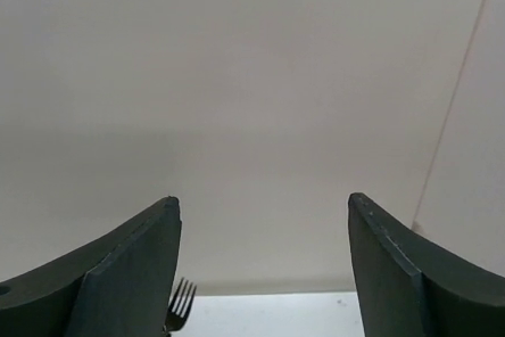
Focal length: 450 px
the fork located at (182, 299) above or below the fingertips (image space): below
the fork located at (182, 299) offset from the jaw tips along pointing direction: 4 in
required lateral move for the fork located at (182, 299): left
